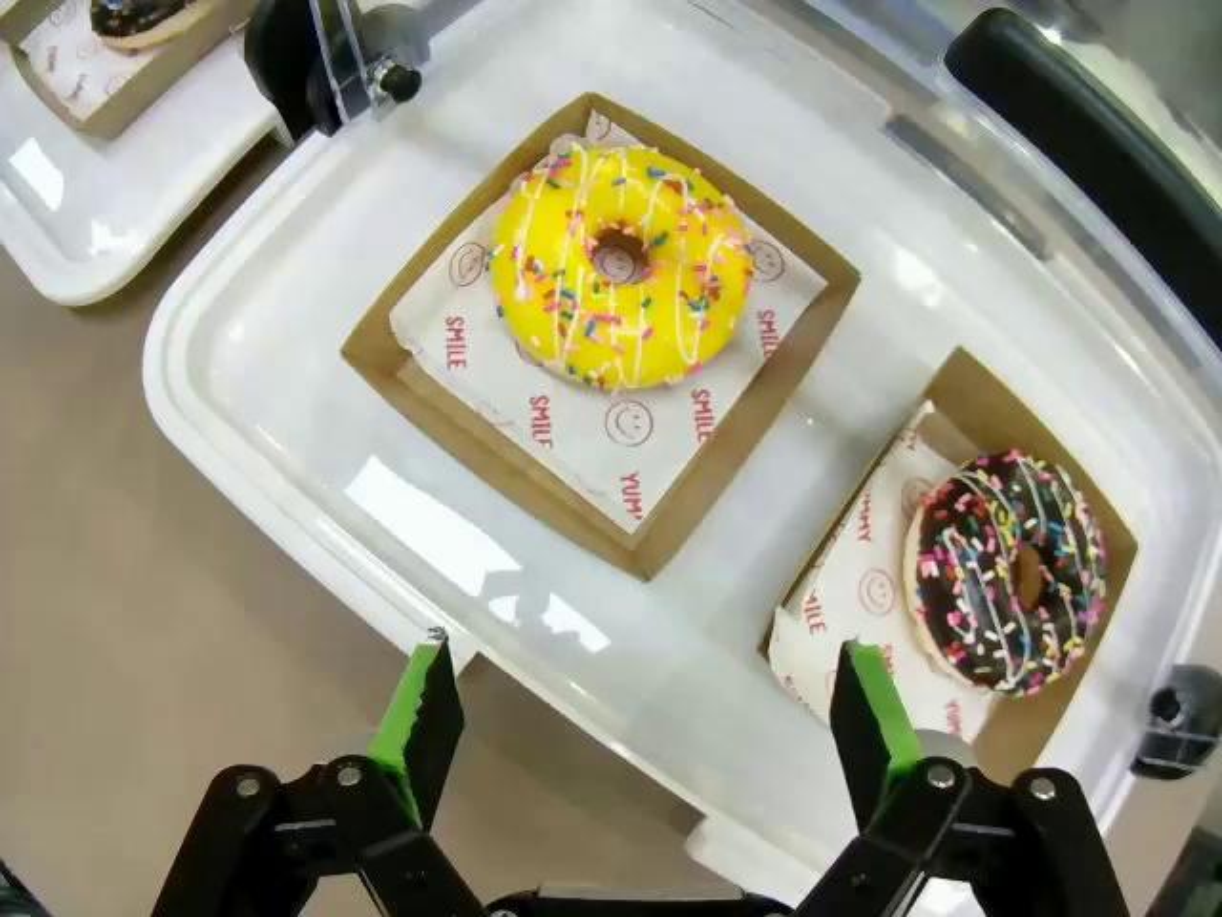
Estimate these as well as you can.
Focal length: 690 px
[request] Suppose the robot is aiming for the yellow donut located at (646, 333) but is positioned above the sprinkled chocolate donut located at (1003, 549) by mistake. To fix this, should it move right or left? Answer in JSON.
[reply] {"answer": "left"}
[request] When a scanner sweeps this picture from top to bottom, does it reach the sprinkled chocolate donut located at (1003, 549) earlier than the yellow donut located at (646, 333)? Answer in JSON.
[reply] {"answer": "no"}
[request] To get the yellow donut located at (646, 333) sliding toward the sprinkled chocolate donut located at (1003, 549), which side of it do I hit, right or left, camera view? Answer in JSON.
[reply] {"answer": "left"}
